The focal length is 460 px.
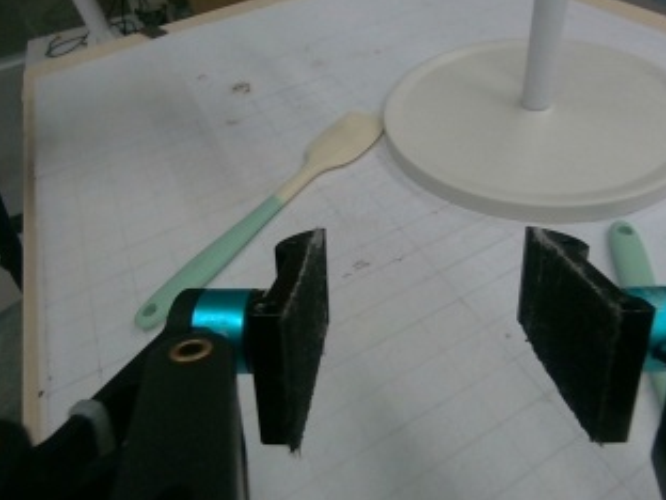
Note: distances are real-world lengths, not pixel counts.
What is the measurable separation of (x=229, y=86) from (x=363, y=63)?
0.395ft

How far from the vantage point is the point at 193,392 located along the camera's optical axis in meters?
0.06

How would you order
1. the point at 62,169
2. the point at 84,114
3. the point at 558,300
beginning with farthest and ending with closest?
the point at 84,114
the point at 62,169
the point at 558,300

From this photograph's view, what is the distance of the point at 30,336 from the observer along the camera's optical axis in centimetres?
25.5

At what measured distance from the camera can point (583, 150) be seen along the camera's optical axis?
0.26m

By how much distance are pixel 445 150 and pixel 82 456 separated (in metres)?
0.26

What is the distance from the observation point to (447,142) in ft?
0.95

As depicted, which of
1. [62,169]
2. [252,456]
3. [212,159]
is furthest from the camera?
[62,169]

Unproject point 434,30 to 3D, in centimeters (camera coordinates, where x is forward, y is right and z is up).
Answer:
(43.3, 9.7, 20.9)

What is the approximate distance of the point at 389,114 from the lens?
0.32 metres

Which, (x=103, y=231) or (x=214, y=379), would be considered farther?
(x=103, y=231)

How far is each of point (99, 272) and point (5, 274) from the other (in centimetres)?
126.2

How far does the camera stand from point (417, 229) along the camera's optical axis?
0.837 ft

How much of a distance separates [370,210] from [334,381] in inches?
4.30

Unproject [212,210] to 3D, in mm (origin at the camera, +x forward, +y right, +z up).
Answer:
(299, -75, 25)

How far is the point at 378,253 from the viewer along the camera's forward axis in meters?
0.25

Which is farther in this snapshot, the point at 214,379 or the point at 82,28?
the point at 82,28

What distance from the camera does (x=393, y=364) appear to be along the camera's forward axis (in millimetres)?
202

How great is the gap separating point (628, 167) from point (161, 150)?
31.7 centimetres

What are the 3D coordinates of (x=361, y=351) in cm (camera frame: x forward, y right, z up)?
(21.0, 1.4, -4.6)

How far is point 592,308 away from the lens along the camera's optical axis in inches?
2.88

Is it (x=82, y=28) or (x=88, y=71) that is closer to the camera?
(x=88, y=71)

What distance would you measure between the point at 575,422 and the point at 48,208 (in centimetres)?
34.3
